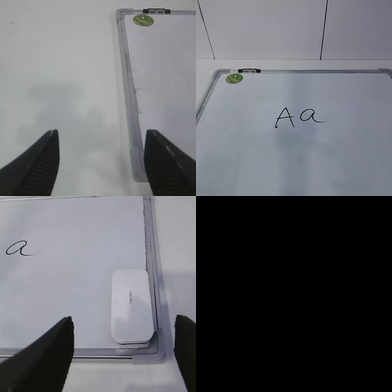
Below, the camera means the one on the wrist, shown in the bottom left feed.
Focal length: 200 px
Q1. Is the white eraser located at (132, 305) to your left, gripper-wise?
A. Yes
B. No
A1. B

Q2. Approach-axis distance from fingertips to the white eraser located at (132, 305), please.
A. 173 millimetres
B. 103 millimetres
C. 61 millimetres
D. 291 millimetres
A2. A

